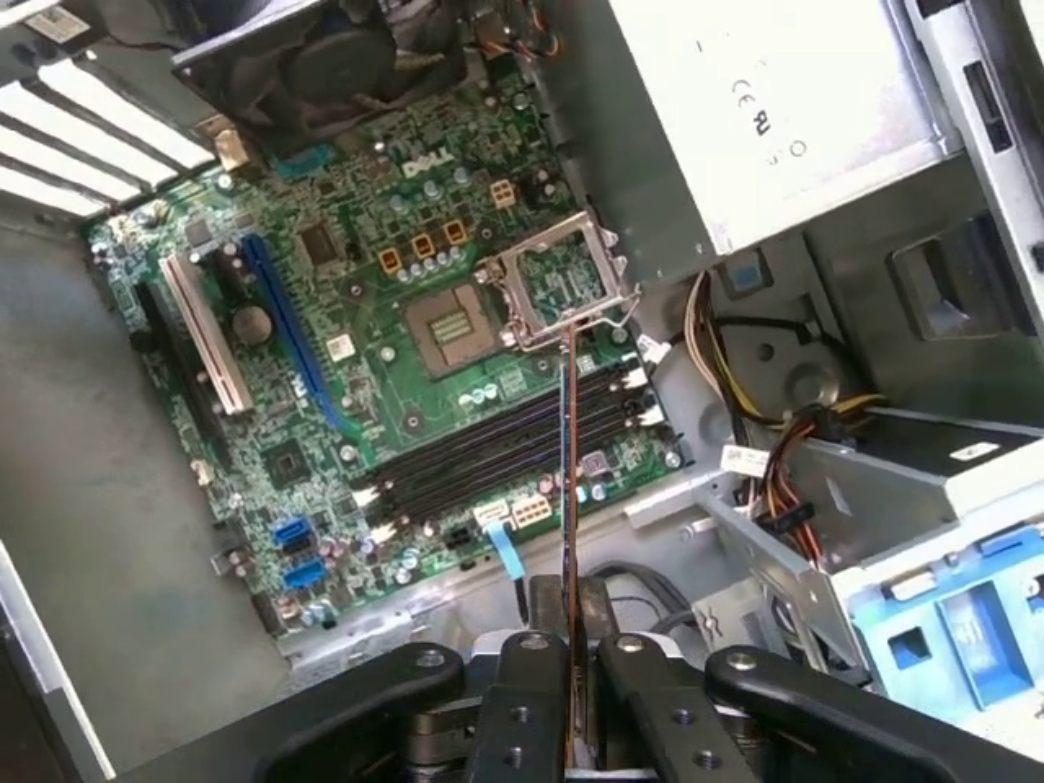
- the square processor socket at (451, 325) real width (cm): 4
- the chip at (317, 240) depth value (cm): 34
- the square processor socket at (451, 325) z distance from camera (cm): 34
